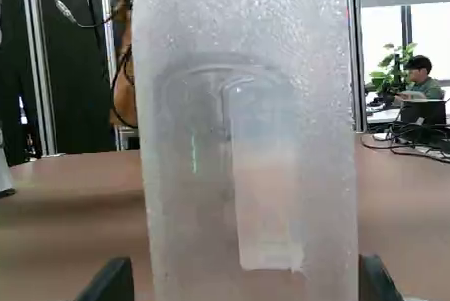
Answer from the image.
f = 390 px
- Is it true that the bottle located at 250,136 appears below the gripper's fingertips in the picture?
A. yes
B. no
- B.
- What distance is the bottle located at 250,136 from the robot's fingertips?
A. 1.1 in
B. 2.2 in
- B.
